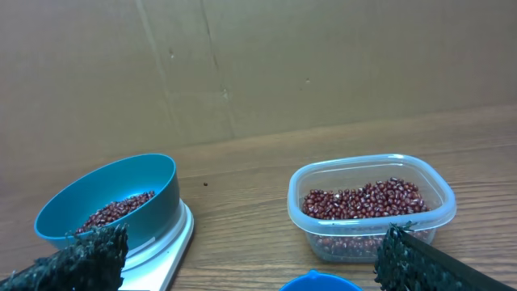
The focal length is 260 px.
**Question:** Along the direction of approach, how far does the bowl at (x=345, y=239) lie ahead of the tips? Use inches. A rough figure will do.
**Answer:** 5 in

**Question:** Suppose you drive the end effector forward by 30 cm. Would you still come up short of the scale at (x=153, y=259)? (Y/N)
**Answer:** N

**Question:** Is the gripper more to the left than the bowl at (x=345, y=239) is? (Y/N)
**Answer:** Y

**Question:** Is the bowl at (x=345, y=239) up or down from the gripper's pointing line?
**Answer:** down

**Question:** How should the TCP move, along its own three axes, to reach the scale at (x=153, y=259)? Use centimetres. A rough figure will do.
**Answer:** left: 12 cm, down: 18 cm, forward: 15 cm

